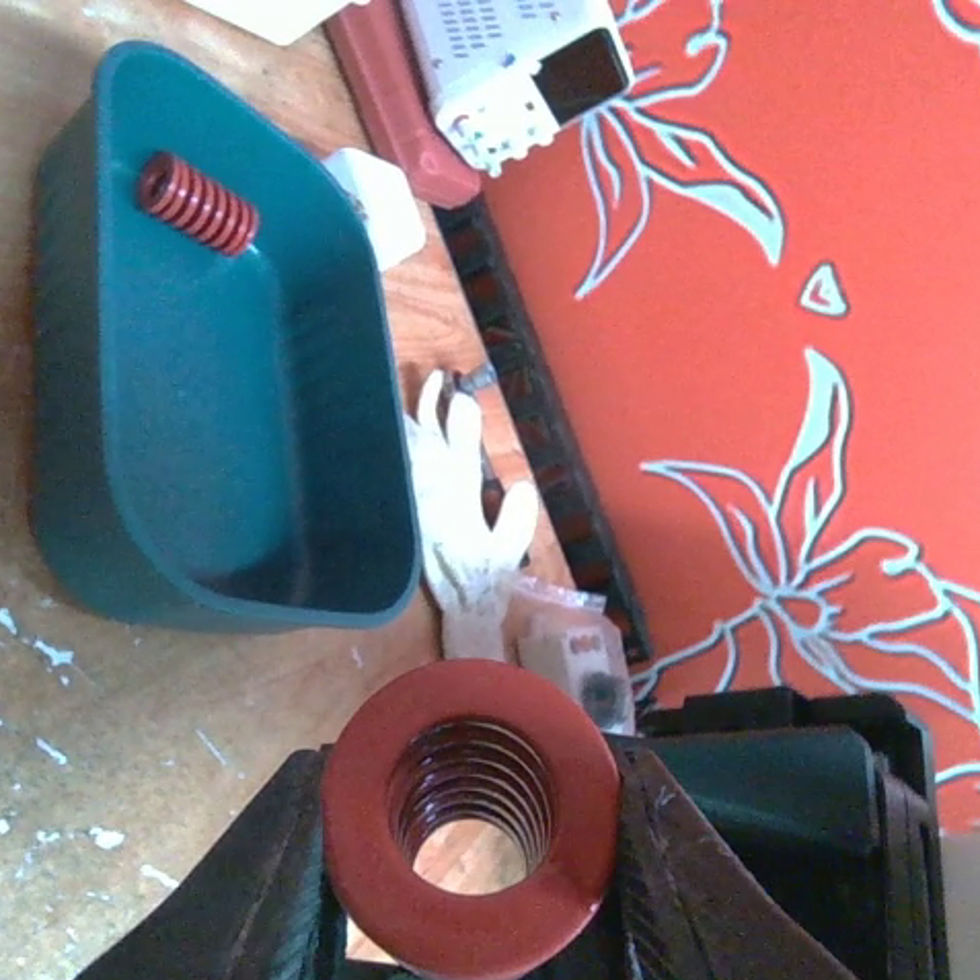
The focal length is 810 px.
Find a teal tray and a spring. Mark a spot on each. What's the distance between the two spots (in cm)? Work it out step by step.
Teal tray: pixel (227, 477), depth ≈ 37.3 cm
Spring: pixel (175, 194), depth ≈ 37.0 cm
Gap in the image plane ≈ 13.4 cm
Depth gap = 37.3 - 37.0 = 0.3 cm
Distance = sqrt(gap in the image plane^2 + depth gap^2) = sqrt(13.4^2 + 0.3^2) = 13.4 cm
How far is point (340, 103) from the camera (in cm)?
59.1
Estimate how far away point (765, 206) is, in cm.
64.1
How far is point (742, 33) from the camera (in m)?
0.626
